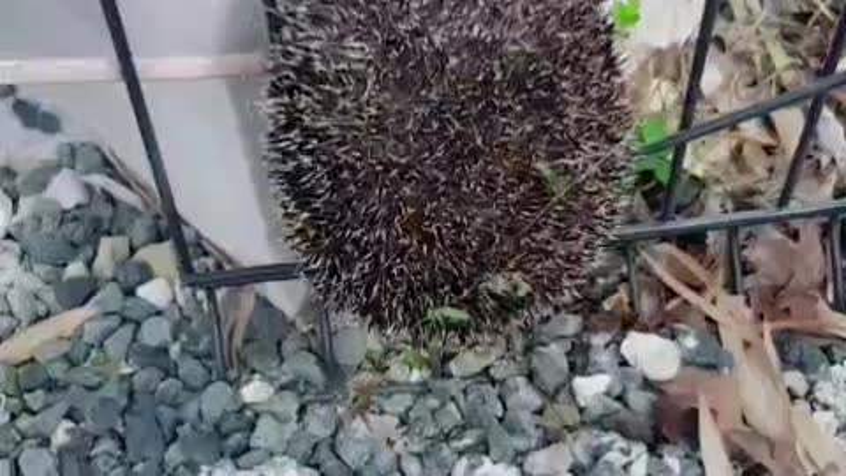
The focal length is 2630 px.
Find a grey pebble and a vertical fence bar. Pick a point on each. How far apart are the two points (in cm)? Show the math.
Grey pebble: pixel (143, 431), depth ≈ 118.9 cm
Vertical fence bar: pixel (217, 332), depth ≈ 120.9 cm
Gap across the image ≈ 5.4 cm
Depth gap = 120.9 - 118.9 = 2.0 cm
Distance = √(gap across the image² + depth gap²) = √(5.4² + 2.0²) = 5.8 cm
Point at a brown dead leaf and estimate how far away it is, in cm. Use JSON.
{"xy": [700, 300], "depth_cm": 123.3}
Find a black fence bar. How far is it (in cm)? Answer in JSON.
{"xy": [245, 275], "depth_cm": 118.7}
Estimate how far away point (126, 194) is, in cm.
127.6
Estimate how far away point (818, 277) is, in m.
1.242
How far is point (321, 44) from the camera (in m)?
1.073
